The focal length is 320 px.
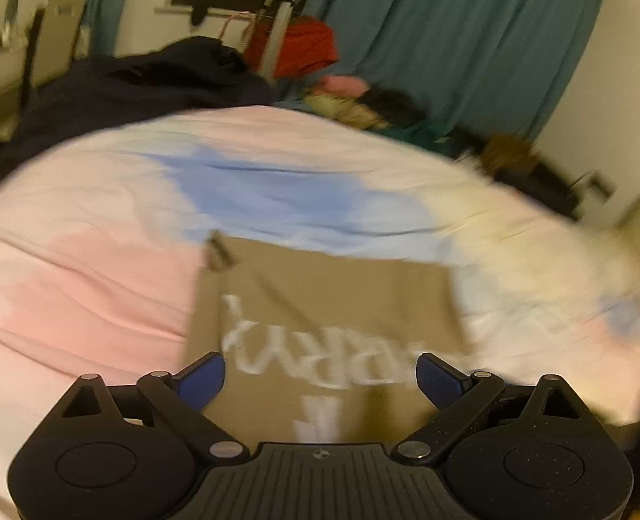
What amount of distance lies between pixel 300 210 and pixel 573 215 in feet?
5.075

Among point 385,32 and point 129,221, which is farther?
point 385,32

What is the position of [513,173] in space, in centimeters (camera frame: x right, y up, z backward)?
(79.1, 36.5, -111.9)

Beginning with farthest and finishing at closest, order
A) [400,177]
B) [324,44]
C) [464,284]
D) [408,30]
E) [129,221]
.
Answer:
1. [408,30]
2. [324,44]
3. [400,177]
4. [464,284]
5. [129,221]

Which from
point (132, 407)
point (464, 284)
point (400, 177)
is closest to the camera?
point (132, 407)

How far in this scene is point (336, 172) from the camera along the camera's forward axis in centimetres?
42.6

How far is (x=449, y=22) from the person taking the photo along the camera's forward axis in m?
1.235

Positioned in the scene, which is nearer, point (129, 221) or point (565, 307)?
point (129, 221)

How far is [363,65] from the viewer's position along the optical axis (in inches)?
53.91

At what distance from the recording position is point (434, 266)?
0.319 m

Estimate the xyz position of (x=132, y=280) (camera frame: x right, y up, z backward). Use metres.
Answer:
(-0.132, -0.013, -0.199)

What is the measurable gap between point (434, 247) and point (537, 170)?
1595 mm

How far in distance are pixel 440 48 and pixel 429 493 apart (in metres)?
1.847

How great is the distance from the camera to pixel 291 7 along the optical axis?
831 millimetres

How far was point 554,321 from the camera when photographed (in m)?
0.367

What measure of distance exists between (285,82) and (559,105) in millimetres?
1716

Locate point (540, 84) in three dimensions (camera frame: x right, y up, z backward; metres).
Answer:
(1.384, 1.132, -1.443)

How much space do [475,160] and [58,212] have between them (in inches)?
70.42

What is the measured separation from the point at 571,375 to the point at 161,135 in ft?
1.928

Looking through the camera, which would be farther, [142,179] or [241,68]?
[241,68]

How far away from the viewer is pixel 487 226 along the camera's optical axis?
515mm

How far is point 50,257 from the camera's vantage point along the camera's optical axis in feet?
0.587

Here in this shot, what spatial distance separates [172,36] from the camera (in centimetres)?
125.8
